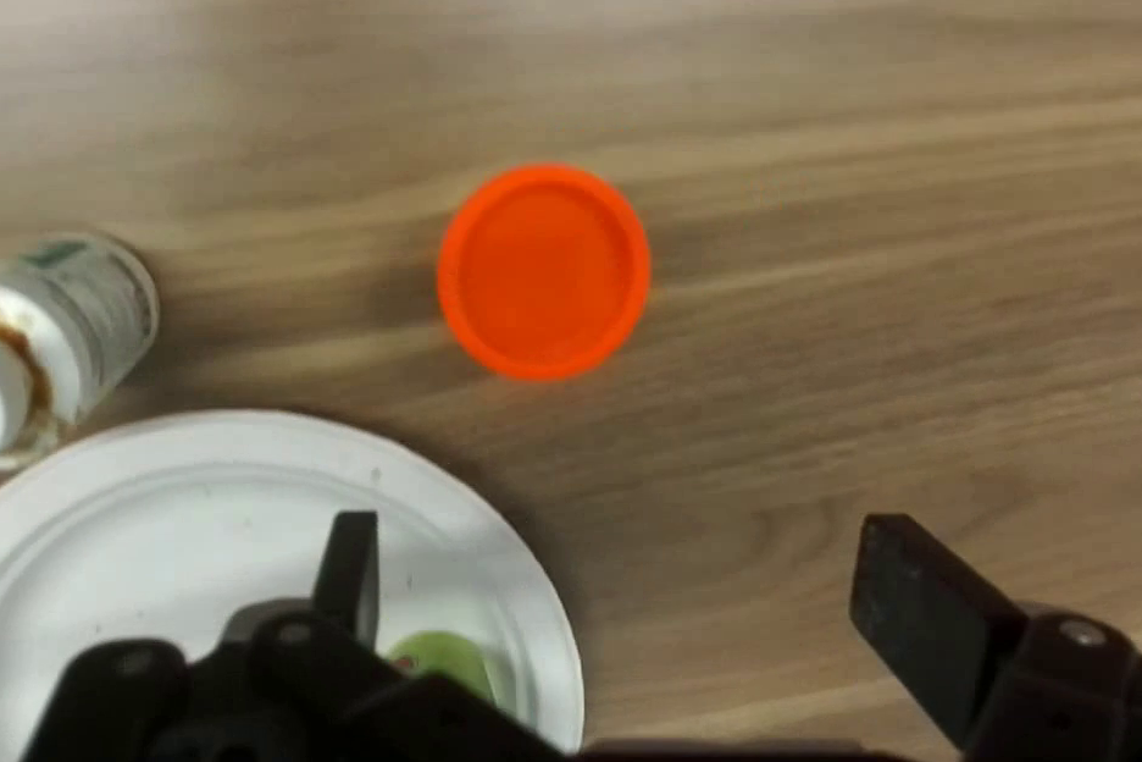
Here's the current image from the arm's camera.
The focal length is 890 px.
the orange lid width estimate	5.0 centimeters.
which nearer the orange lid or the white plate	The orange lid.
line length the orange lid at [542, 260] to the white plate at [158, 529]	15.1 centimeters.
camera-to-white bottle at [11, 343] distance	18.7 centimeters.
